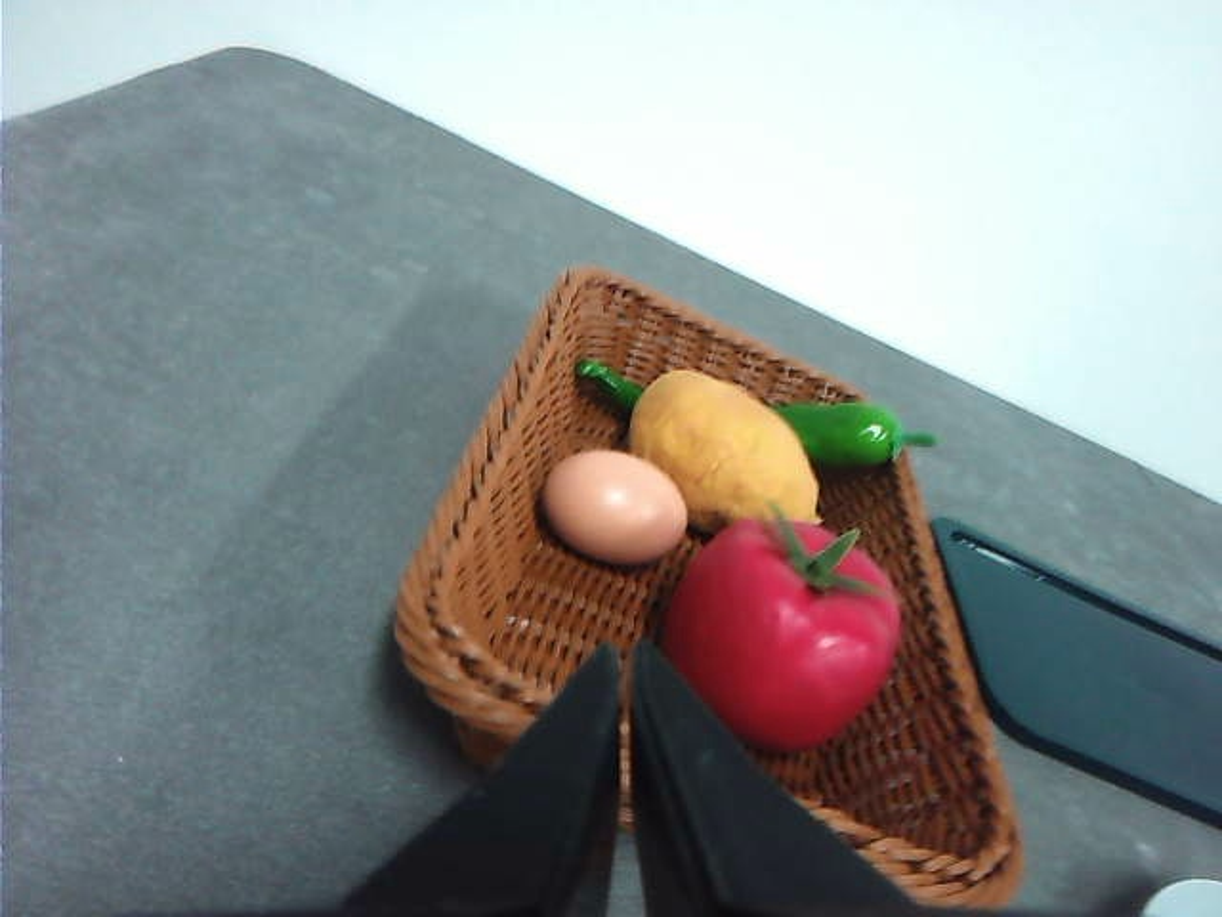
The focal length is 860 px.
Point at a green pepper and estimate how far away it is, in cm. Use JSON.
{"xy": [841, 432], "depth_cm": 42.1}
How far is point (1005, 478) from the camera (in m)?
0.65
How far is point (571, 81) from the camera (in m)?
0.67
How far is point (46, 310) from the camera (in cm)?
34.1
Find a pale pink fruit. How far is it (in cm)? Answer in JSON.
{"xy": [611, 505], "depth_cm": 33.0}
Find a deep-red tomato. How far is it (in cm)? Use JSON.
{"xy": [783, 637], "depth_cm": 27.0}
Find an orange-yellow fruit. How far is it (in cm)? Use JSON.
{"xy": [724, 453], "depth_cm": 36.4}
